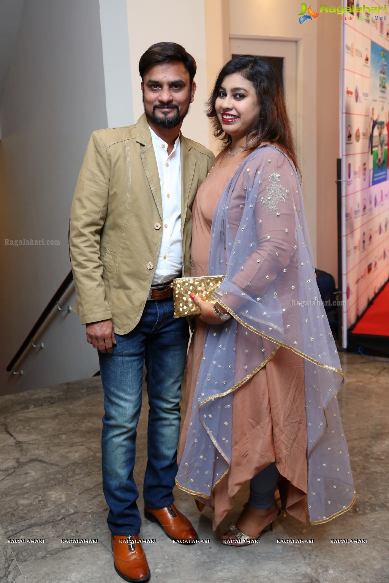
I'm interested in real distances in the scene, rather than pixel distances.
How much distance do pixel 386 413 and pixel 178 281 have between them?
5.87 ft

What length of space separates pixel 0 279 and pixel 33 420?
5126 mm

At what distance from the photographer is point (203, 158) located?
185cm

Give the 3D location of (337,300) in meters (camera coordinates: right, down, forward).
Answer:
(1.12, 0.07, 4.25)

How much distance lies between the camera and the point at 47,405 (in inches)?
124

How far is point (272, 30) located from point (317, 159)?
3.89ft

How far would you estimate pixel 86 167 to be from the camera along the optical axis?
163cm

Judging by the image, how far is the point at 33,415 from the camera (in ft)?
9.88

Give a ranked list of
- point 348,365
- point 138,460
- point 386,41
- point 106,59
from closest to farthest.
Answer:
point 138,460, point 106,59, point 348,365, point 386,41

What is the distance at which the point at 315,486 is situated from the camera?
1.69 m

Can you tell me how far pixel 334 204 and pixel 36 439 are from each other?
3.65 m

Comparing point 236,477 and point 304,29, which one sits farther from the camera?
point 304,29

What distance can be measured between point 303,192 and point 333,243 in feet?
1.98

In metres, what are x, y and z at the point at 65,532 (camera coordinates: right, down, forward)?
(-0.46, 0.87, 1.96)

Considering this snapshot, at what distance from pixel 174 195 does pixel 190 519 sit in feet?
3.91

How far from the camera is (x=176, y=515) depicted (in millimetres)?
1927

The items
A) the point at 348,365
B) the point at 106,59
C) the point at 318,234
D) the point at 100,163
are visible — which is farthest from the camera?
the point at 318,234

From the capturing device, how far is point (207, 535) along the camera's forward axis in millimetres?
1918

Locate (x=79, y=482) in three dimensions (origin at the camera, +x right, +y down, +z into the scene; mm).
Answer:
(-486, 807, 2295)

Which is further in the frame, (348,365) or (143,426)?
(348,365)

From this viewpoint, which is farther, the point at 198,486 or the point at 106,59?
the point at 106,59

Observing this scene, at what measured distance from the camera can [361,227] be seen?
418 centimetres

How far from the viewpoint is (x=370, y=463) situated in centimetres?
238
